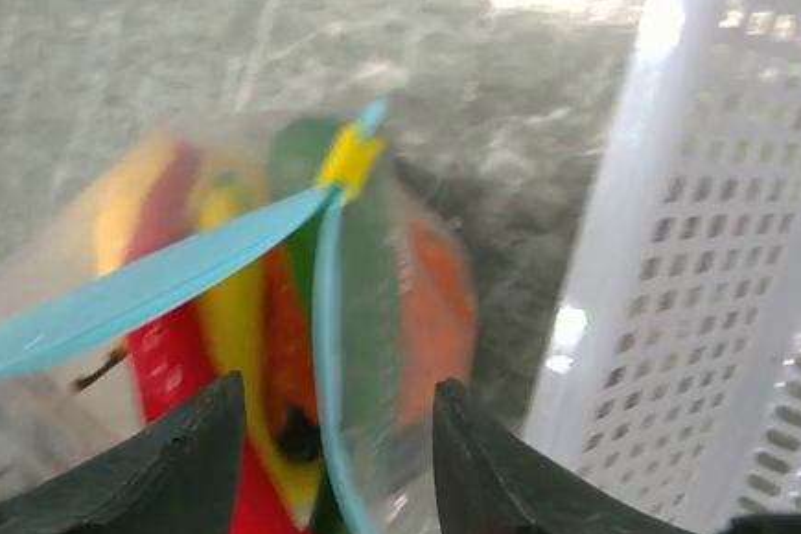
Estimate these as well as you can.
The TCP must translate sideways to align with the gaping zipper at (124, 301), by 2in to the left.
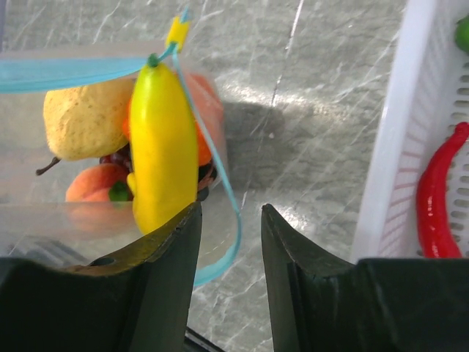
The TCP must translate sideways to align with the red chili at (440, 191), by 6in to the right.
